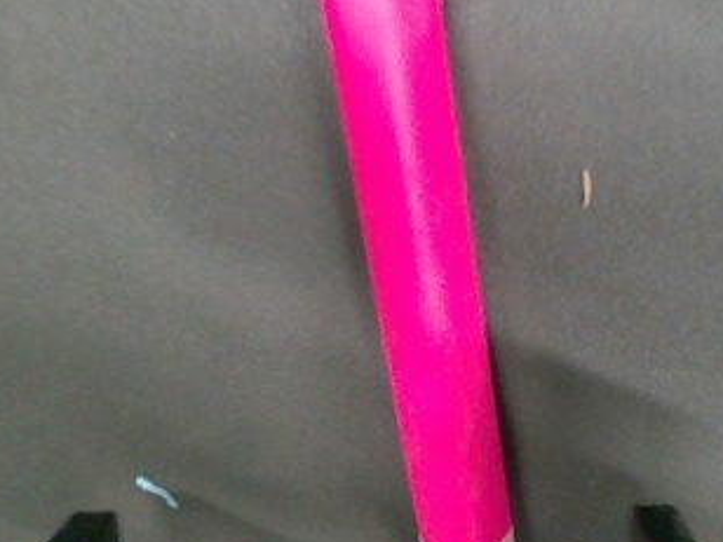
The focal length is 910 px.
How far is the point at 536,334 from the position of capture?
14.5 cm

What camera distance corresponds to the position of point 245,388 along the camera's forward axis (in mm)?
158

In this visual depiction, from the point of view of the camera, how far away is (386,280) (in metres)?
0.13

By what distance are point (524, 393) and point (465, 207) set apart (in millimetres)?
37

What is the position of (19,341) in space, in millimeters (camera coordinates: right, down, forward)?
(-59, 12, 163)

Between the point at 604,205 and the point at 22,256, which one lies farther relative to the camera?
the point at 22,256

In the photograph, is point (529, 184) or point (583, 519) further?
point (583, 519)

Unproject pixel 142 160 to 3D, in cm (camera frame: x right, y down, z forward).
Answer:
(-3.4, -1.7, 14.6)

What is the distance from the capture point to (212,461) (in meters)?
0.17

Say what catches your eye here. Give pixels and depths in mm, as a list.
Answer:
- pink marker (423, 289): 128 mm

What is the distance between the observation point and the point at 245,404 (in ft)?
0.52

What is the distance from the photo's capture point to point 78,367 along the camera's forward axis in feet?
0.53

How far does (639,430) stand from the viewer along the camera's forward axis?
0.15m

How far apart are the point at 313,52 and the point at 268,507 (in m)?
0.08

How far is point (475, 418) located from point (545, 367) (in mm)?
17

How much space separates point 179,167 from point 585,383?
0.241 ft

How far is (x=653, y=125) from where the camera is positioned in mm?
129

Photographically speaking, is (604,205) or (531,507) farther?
(531,507)
